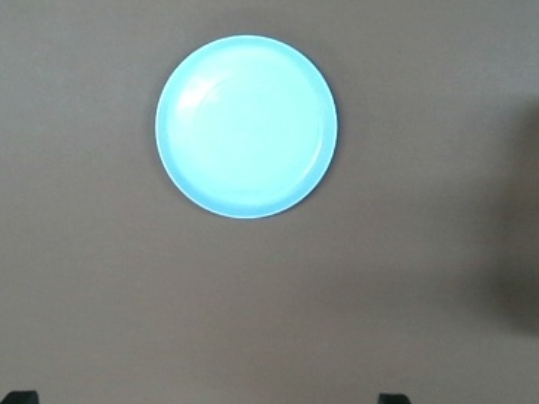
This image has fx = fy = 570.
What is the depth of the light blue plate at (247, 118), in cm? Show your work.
Real span ≈ 18.5 cm
Edge pixels: (245, 36), (245, 217)
Span in the image = 217 - 36 = 181 px
Distance from the camera = focal length · real span / span in the image = 570 · 18.5 / 181 = 58.3 cm
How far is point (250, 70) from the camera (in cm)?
58.5
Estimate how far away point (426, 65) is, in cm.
58.4
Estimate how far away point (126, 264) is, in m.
0.629
